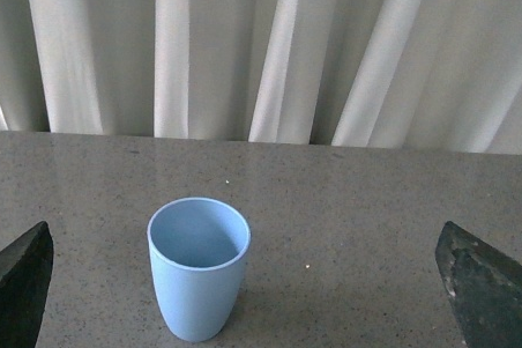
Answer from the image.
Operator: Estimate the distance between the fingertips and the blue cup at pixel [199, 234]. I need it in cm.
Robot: 29.4 cm
